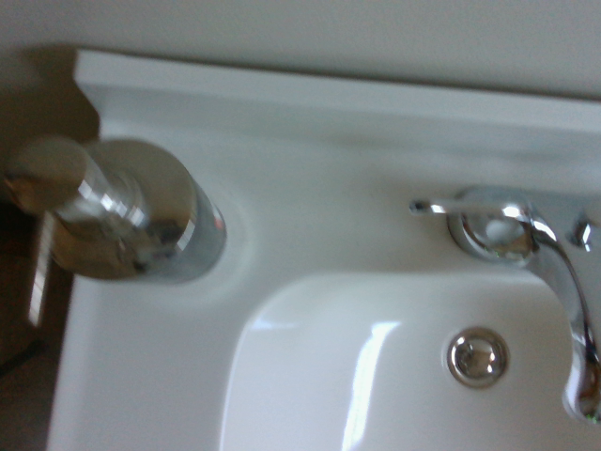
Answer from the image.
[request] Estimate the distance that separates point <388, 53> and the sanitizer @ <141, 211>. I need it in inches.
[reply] 6.0 inches
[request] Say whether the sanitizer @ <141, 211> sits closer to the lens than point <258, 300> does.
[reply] Yes
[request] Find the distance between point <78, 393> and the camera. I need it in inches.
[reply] 13.9 inches
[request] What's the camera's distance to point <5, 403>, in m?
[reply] 1.146 metres
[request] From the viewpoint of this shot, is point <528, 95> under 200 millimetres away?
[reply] No
